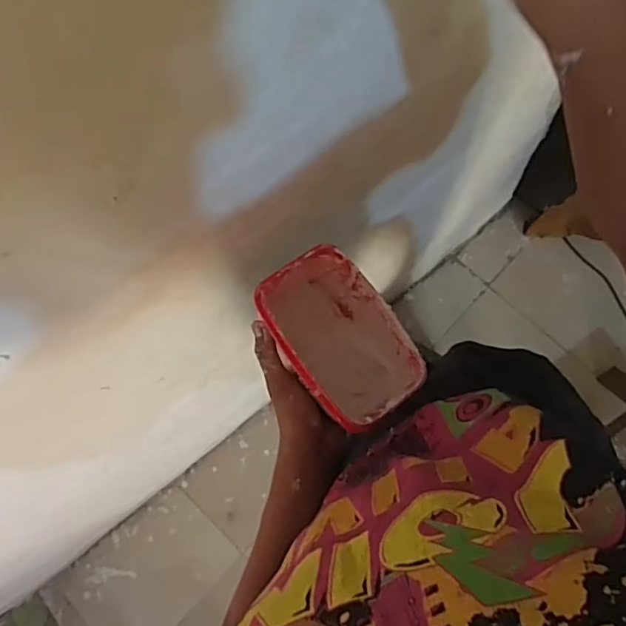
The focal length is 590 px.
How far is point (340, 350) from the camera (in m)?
0.51
